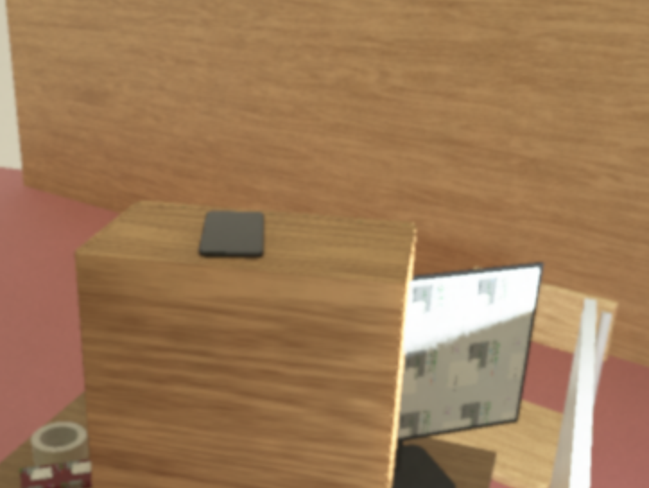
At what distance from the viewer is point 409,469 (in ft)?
5.32

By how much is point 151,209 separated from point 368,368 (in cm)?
38.4

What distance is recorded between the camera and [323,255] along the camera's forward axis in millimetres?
974

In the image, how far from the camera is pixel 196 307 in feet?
3.11

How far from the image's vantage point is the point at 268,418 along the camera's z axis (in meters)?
0.98

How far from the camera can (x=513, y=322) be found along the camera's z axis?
1581mm

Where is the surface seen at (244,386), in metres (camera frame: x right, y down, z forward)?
(-0.094, 0.169, 0.972)

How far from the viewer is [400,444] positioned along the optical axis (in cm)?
159.5

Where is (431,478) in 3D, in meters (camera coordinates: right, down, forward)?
(0.205, 0.451, 1.598)

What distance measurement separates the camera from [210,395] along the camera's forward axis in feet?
3.23

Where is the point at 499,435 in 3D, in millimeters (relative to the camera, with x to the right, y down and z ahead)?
(498, 549, 2403)

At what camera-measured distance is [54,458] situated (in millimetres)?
1541

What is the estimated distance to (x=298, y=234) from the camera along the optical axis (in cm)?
104.4
